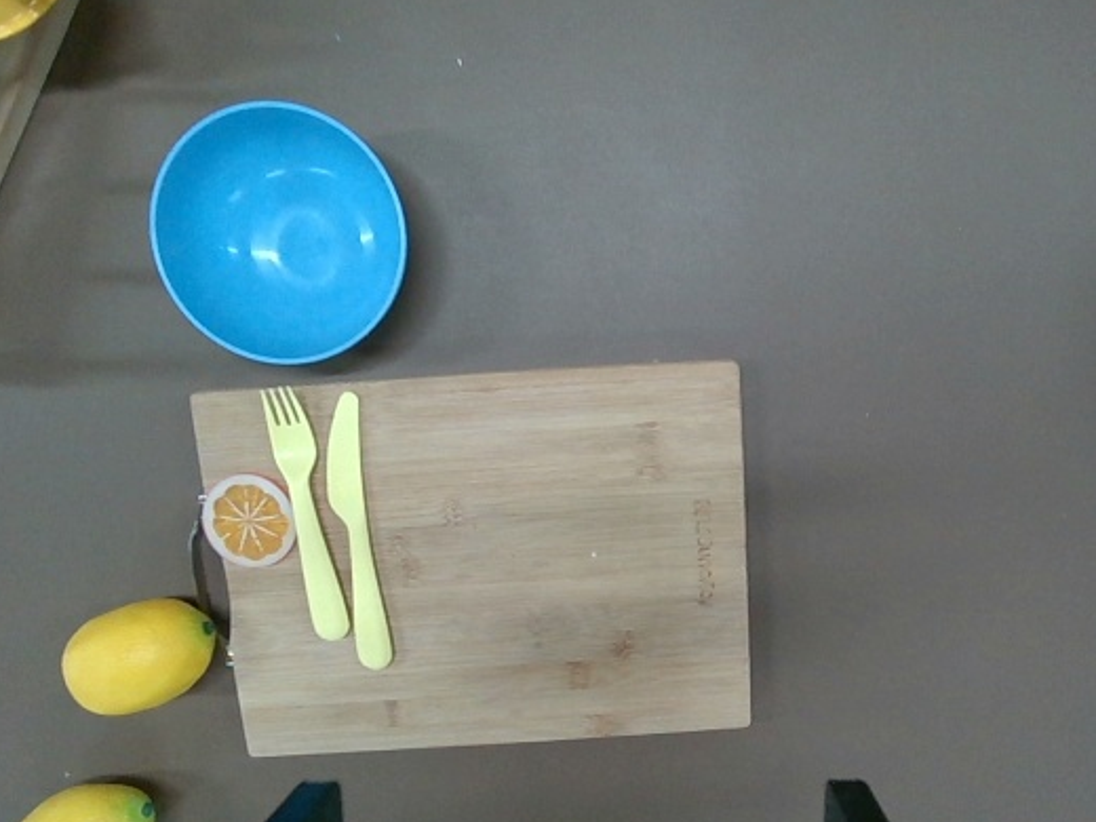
Which has the narrower real-world width, the blue bowl at (x=277, y=226) or the orange-slice disc at (x=247, y=513)?
the orange-slice disc
The blue bowl at (x=277, y=226) remains still. In the picture, must the orange-slice disc at (x=247, y=513) travel down or up to get to it?
up
Compared to the wooden cutting board at (x=557, y=511), which way vertically is the blue bowl at (x=277, y=226) in the image, down or up?
up
The direction from the yellow knife at (x=342, y=454) to the blue bowl at (x=277, y=226) in the image: down or up?
up
right or left: where does the wooden cutting board at (x=557, y=511) have to go to get to the yellow knife at (x=342, y=454)?
left
In the picture, is the wooden cutting board at (x=557, y=511) further left or further right than the orange-slice disc at (x=247, y=513)?
right
Judging by the photo, is the blue bowl at (x=277, y=226) more to the left or more to the right than the wooden cutting board at (x=557, y=511)?
left
